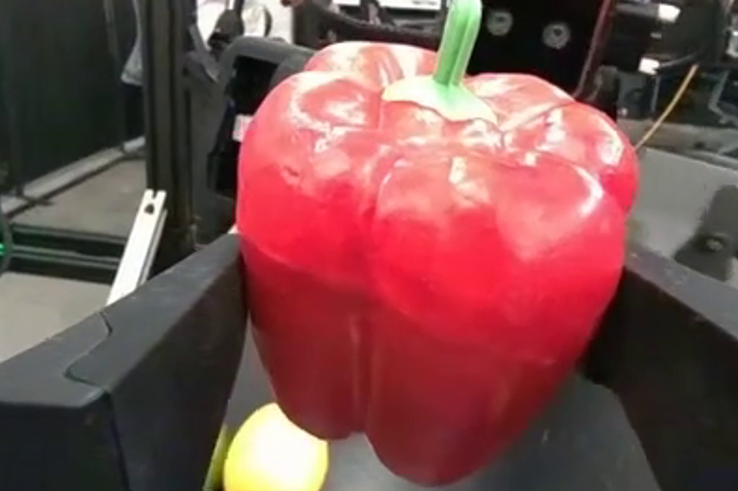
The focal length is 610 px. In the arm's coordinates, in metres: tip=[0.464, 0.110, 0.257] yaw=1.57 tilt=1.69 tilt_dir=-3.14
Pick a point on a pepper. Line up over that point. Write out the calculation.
Pepper: at (432, 243)
Where the gripper would land: (434, 265)
Offset right in the picture ≈ -0.004 m
Offset up in the picture ≈ -0.027 m, after correcting for the viewing angle (in raw pixels, the point is above the landing spot)
Picture right, in the arm's axes = (cos(yaw), sin(yaw)) = (cos(1.57), sin(1.57)) = (0.001, 1.000)
Picture up, in the arm's axes = (-sin(yaw), cos(yaw)) = (-1.000, 0.001)
Move = offset right × picture right + offset up × picture up = -0.004 × (0.001, 1.000) + (-0.027) × (-1.000, 0.001) = (0.027, -0.004) m
Target = tip + move = (0.464, 0.110) + (0.027, -0.004) = (0.491, 0.106) m
Distance to move = √(0.027² + (-0.004)²) = 0.027 m
Lined up before the move (within 0.02 m)? 0.027 ≥ 0.02, so no
